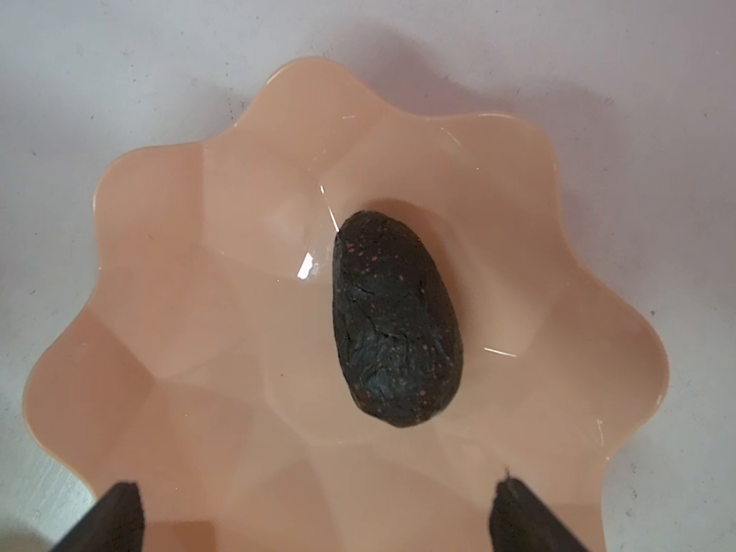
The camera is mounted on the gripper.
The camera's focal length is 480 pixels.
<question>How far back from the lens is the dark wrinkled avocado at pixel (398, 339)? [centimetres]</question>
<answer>About 19.5 centimetres.</answer>
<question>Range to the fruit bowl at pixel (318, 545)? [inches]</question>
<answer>About 8.9 inches.</answer>
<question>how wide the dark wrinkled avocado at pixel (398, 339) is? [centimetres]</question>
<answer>About 5.2 centimetres.</answer>
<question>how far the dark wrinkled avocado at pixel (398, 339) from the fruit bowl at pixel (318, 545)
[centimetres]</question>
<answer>About 10.7 centimetres.</answer>
